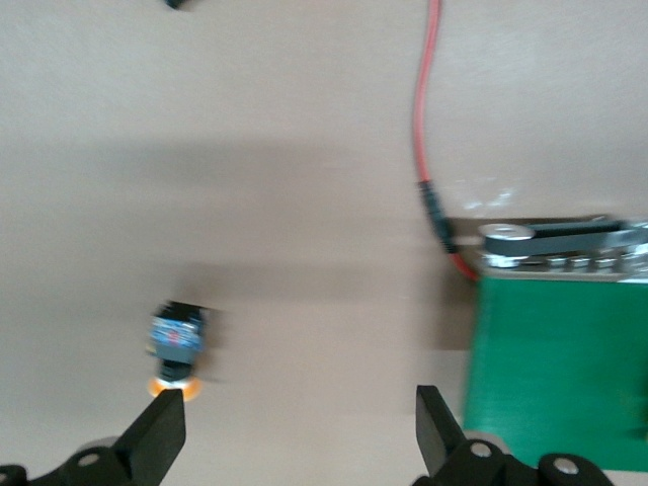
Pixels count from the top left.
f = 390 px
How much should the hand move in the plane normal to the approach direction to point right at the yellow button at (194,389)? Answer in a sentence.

Aligning the claw with the yellow button at (194,389) in the end effector's frame takes 10.7 centimeters to the left and 7.9 centimeters down.

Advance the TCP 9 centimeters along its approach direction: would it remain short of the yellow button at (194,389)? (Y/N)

Y

